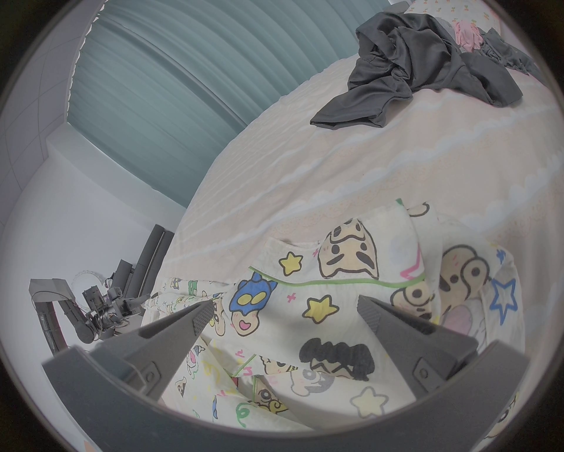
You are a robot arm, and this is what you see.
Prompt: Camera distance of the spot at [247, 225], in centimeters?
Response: About 23.7 centimeters

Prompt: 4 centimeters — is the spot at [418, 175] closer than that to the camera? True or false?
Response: False

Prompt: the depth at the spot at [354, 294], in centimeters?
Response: About 8.9 centimeters

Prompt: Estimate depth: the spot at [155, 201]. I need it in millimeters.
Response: About 1790 millimeters

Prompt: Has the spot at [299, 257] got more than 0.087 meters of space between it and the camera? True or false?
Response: True

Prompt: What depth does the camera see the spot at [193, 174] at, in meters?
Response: About 1.699 meters

